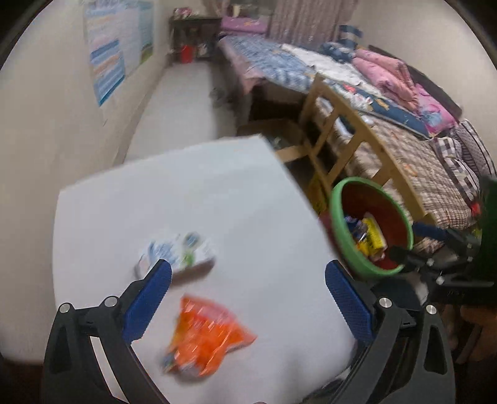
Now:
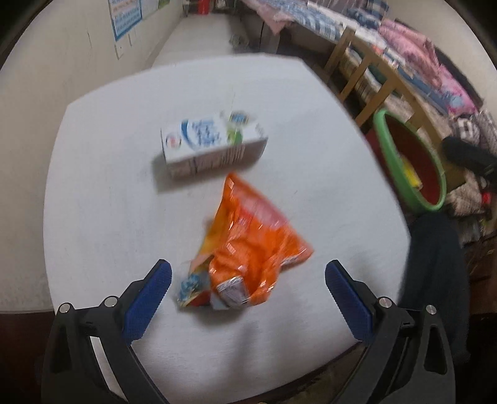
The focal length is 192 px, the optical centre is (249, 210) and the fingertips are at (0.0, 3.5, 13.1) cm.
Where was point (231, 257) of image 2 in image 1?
[188, 349]
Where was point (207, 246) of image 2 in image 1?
[176, 338]
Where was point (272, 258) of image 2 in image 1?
[217, 348]
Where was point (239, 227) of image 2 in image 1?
[194, 330]
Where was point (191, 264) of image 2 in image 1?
[167, 349]
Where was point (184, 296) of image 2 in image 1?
[165, 365]
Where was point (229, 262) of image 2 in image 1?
[187, 353]
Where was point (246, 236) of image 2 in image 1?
[199, 335]
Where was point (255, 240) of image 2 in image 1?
[205, 336]
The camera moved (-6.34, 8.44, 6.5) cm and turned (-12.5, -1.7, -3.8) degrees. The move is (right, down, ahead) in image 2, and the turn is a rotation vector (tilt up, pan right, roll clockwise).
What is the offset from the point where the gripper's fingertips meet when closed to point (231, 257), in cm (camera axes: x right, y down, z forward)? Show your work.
Same point in image 1: (188, 349)
Lens distortion: too large to triangulate
Depth ~ 14.6 cm
Right of the camera = (x - centre x) * depth / focal length = (231 - 249) * 14.6 / 192 = -1.4 cm
Down from the camera = (y - centre y) * depth / focal length = (257 - 210) * 14.6 / 192 = 3.6 cm
From the fingertips = (right, down, depth) - fingertips = (-1.4, 3.6, 14.6) - (0.0, 3.5, 13.1) = (-1.4, 0.1, 1.5) cm
Would closing now pinch that exact spot? maybe
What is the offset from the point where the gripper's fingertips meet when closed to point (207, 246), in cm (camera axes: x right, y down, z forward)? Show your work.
Same point in image 1: (176, 338)
Lens distortion: too large to triangulate
Depth ~ 17.3 cm
Right of the camera ~ -3.9 cm
Down from the camera ~ 3.4 cm
From the fingertips = (right, down, depth) - fingertips = (-3.9, 3.4, 17.3) - (0.0, 3.5, 13.1) = (-3.9, -0.1, 4.2) cm
Would closing now pinch that exact spot? no
